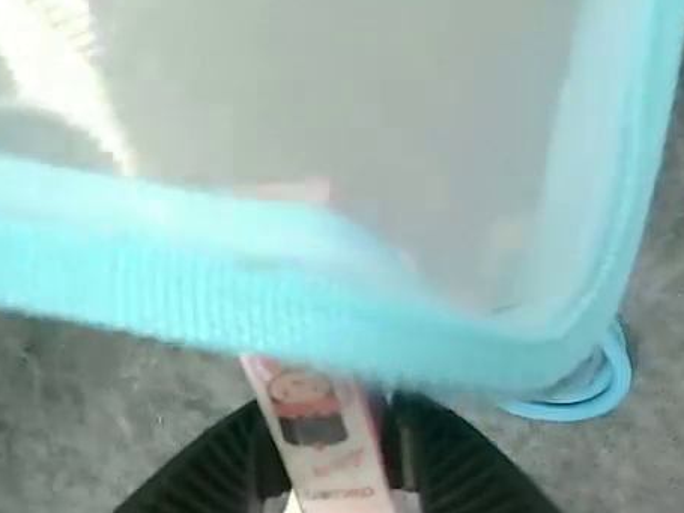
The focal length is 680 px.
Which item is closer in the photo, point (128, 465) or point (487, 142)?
point (487, 142)

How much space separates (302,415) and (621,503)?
6.62 inches

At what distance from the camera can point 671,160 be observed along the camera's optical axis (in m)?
0.194

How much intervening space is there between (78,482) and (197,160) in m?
0.126

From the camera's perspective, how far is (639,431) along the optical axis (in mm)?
222

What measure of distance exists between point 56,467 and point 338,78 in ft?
0.544

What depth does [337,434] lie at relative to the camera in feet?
0.385

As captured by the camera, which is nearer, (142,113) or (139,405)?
(142,113)

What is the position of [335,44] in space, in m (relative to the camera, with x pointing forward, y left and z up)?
(0.190, 0.001, 0.058)

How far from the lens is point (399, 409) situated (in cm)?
12.6

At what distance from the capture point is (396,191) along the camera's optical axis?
200mm

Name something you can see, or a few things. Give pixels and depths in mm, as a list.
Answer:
- pouch [348,131]: 196 mm

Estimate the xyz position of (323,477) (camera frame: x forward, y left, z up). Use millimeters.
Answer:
(121, 3, -40)

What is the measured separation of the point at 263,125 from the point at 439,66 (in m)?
0.052

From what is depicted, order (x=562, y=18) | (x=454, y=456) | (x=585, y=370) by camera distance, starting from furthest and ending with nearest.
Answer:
(x=585, y=370), (x=562, y=18), (x=454, y=456)

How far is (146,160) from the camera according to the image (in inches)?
8.02

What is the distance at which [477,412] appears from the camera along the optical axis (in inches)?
8.81

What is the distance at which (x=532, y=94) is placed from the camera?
0.191 meters
